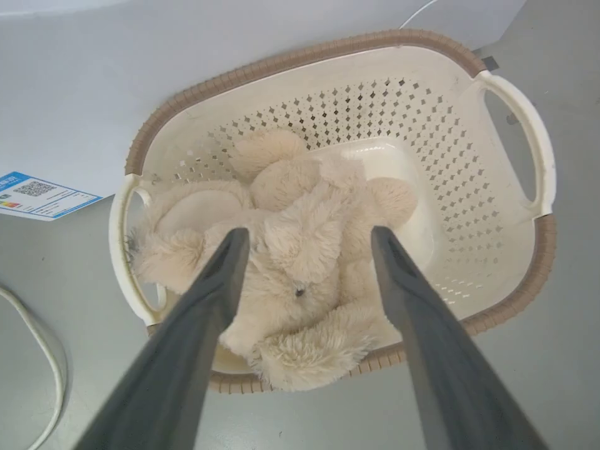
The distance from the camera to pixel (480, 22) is 32 centimeters.
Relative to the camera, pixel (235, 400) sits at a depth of 38 centimeters.
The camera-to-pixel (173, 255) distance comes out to 24 centimeters.
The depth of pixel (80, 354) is 42 centimeters.
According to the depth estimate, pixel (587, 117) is 37 centimeters from the camera.
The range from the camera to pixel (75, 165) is 33 centimeters.
